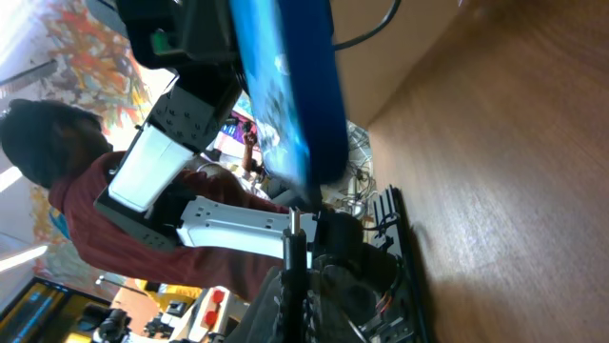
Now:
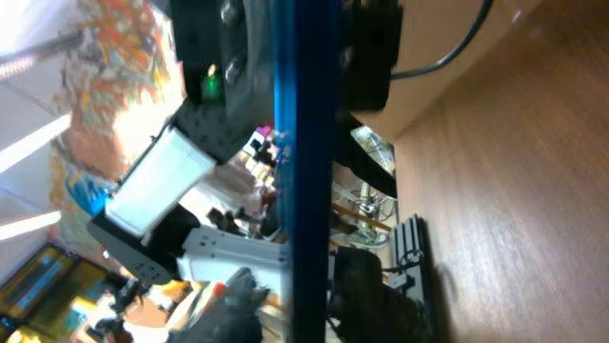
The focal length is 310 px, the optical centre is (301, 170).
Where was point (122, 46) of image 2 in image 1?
[97, 69]
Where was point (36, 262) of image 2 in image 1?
[24, 299]
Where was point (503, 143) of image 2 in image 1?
[459, 110]
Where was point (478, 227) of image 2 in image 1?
[443, 184]
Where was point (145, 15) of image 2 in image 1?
[117, 38]
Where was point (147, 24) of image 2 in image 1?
[120, 46]
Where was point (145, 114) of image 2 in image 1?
[126, 137]
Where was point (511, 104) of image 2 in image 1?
[463, 76]
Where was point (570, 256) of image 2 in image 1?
[515, 190]
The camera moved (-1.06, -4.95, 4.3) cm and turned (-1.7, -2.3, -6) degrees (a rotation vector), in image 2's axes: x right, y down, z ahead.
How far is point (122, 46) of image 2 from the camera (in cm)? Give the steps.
Same point in image 1: (97, 69)
Lens distortion: small
Corrected for the turn = (97, 69) rotated by (1.7, 2.3, 6) degrees = (124, 41)
Shift in y = 41 − 46 = -5 px, too small to triangulate
Estimated depth ≈ 251.5 cm
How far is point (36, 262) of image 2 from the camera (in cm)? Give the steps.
Same point in image 1: (24, 299)
Lens distortion: small
Corrected for the turn = (24, 299) rotated by (1.7, 2.3, 6) degrees = (37, 257)
Shift in y = 257 − 262 = -5 px, too small to triangulate
Estimated depth ≈ 362.1 cm
